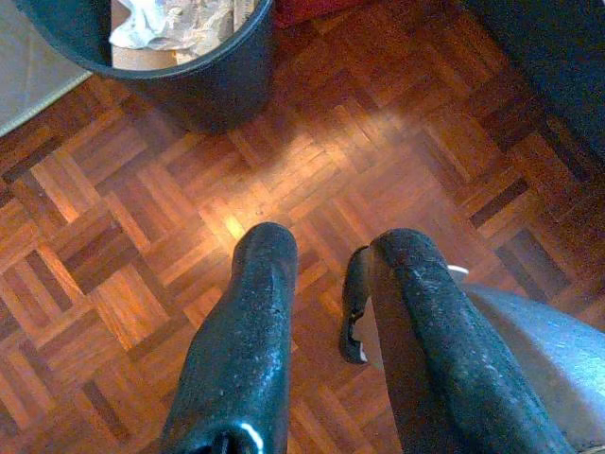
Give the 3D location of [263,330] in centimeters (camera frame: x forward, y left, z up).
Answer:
(6.1, 0.6, -1.6)

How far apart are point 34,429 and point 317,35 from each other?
0.836 m

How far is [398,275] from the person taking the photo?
0.077 metres

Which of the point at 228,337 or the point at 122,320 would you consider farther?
the point at 122,320

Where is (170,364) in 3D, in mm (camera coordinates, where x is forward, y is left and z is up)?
(640, 222, -232)

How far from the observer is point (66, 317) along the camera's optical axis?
652 millimetres

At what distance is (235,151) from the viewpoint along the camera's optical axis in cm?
66.4

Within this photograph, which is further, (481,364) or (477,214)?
(477,214)

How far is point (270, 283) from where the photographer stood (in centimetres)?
7.0

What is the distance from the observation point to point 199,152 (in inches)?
26.24

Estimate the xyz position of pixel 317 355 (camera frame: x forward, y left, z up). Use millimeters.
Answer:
(634, -26, -214)

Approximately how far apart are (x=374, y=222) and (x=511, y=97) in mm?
331

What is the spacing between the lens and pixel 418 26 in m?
0.672

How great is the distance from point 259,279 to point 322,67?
0.669m

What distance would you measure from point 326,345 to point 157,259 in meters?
0.325

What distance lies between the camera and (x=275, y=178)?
65.8 centimetres

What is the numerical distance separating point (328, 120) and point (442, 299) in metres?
0.628

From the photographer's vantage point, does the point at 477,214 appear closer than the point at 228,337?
No

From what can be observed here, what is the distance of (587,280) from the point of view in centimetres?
63.1

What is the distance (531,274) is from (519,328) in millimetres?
553

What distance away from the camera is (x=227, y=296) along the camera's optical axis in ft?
0.227
